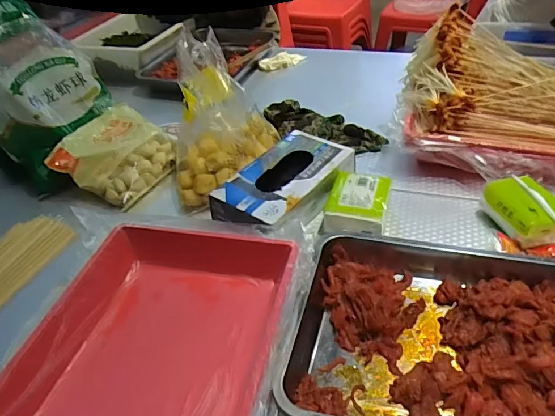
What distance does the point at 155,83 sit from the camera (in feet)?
3.705

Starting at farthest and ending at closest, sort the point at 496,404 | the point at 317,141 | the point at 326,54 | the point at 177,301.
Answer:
the point at 326,54 → the point at 317,141 → the point at 177,301 → the point at 496,404

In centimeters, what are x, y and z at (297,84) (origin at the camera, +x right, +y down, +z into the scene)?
(5.3, -31.9, 113.3)

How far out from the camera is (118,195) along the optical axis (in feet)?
2.454

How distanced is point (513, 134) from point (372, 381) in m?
0.506

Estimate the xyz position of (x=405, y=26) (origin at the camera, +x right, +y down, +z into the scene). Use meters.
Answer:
(0.667, -0.943, 2.255)

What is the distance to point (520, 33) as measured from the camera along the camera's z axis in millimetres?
1038

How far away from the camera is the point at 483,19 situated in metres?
1.152

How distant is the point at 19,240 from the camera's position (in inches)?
27.10

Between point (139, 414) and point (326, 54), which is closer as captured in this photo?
point (139, 414)

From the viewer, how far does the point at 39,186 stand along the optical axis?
80.1 centimetres

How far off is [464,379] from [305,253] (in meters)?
0.222

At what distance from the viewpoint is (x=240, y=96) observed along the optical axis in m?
0.788

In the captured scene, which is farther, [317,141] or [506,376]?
[317,141]

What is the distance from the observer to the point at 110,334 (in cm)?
53.8

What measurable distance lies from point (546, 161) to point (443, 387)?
426 millimetres

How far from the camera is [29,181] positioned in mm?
808

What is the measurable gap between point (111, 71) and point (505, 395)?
109.3 cm

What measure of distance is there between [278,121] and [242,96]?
4.29 inches

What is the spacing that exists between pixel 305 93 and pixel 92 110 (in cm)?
51.1

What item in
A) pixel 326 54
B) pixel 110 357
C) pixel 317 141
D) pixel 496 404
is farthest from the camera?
pixel 326 54

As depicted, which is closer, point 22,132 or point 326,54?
point 22,132

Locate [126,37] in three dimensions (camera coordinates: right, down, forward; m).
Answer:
(-0.437, -0.493, 1.290)
